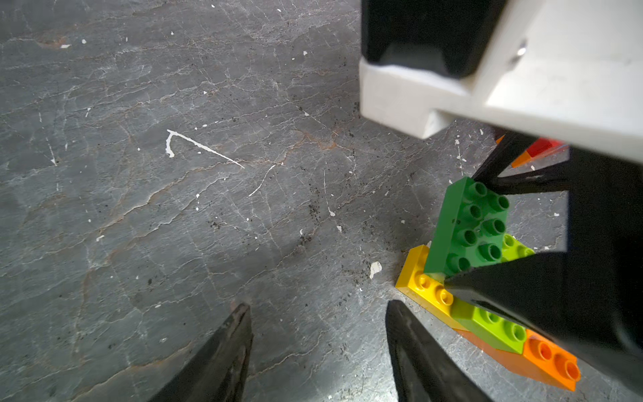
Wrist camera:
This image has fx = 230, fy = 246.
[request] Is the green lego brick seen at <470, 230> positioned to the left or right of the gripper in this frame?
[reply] Right.
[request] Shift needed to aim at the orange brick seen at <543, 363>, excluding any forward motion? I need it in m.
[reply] Right: 0.133 m and down: 0.059 m.
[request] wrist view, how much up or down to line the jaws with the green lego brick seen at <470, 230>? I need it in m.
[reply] Up: 0.009 m.
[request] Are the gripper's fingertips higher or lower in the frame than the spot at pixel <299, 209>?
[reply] Lower.
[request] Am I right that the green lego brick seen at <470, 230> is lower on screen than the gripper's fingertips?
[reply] No.
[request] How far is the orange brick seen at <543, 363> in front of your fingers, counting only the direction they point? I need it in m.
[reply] Approximately 0.014 m.
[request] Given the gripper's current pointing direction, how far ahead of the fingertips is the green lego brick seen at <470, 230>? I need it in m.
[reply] Approximately 0.047 m.
